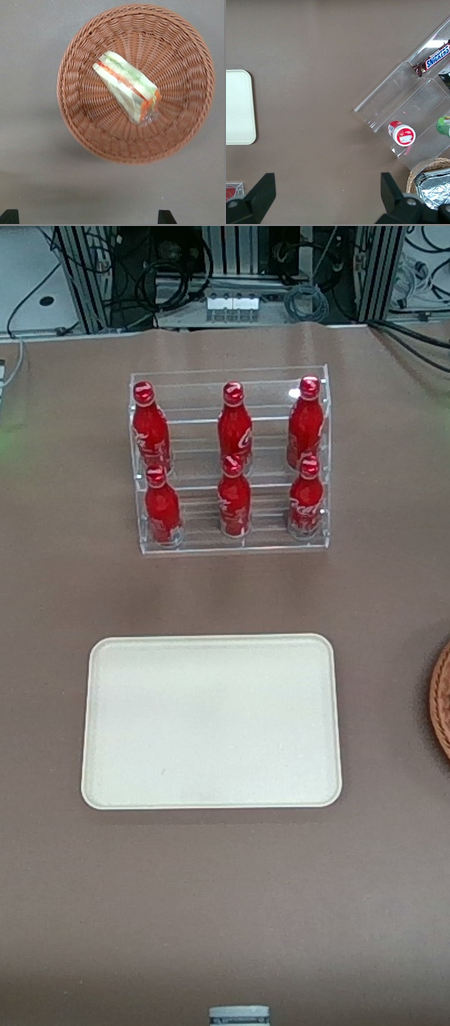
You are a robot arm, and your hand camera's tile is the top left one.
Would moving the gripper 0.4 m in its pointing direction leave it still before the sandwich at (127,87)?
No
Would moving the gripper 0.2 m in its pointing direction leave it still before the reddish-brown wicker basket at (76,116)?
Yes
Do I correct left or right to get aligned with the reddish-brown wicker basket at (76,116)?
left
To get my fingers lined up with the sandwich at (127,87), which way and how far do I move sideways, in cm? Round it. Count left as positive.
-5
